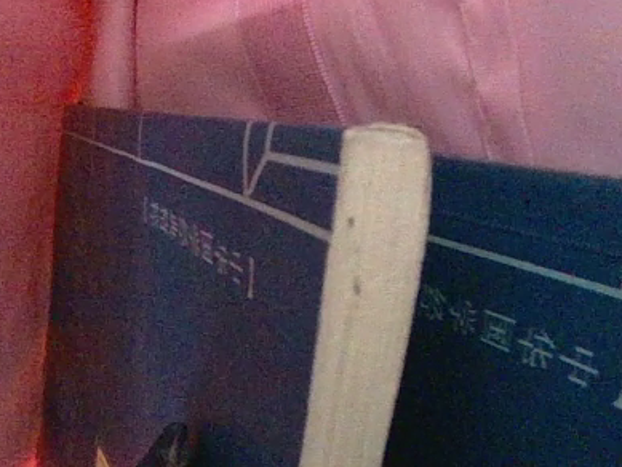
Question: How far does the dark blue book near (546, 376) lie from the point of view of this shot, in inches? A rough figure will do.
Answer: 3 inches.

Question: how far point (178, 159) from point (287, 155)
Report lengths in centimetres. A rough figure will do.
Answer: 4 centimetres.

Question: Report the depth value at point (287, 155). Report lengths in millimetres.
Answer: 65 millimetres.

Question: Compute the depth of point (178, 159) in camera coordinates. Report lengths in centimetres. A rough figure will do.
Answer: 10 centimetres.

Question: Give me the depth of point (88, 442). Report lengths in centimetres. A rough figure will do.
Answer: 16 centimetres.

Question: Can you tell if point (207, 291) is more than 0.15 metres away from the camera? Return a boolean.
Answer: False

